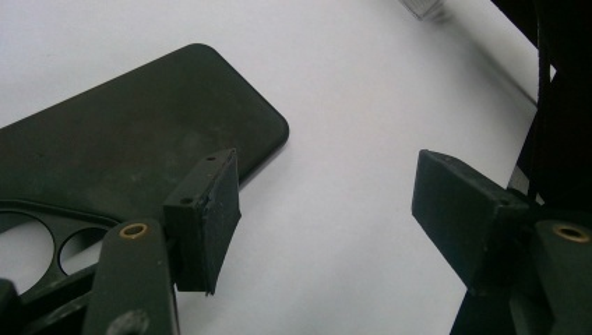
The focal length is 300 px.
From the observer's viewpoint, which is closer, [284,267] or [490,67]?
[284,267]

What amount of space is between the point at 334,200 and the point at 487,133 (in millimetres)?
206

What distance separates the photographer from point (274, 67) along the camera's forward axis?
0.671 ft

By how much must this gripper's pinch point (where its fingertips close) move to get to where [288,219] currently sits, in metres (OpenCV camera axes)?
(-0.014, 0.026, 0.051)

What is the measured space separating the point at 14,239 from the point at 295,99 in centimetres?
15.4

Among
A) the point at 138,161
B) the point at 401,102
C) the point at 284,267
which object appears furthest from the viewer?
the point at 401,102

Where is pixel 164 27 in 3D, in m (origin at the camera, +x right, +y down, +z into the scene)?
(-0.079, -0.084, 0.179)

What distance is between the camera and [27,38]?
14.2cm

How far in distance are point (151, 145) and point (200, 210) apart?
0.081 metres

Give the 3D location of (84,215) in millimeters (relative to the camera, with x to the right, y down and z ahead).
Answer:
(-79, 18, 112)

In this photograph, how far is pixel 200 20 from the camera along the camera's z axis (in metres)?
0.194

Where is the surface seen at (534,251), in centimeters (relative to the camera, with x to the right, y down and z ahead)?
(5.2, 1.8, 6.5)

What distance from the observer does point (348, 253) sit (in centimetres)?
17.0

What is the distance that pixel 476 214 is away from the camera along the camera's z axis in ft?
0.256

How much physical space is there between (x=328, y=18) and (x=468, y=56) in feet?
0.627

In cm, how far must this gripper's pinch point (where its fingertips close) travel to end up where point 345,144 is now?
9.6

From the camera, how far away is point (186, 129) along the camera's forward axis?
0.147 m

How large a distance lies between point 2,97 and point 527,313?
7.73 inches

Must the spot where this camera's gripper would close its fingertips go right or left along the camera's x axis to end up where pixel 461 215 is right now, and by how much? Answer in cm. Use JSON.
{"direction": "right", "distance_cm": 3.6}

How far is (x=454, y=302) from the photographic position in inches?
7.44

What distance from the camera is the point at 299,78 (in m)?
0.211

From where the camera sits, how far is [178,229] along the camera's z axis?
2.74 inches

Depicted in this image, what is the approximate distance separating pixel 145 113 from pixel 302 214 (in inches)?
3.67

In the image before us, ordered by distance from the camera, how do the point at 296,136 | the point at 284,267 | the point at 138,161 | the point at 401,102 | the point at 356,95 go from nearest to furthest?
the point at 138,161, the point at 284,267, the point at 296,136, the point at 356,95, the point at 401,102

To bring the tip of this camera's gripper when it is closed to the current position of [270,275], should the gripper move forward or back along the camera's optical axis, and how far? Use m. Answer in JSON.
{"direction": "forward", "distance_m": 0.035}

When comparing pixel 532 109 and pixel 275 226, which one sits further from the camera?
pixel 532 109
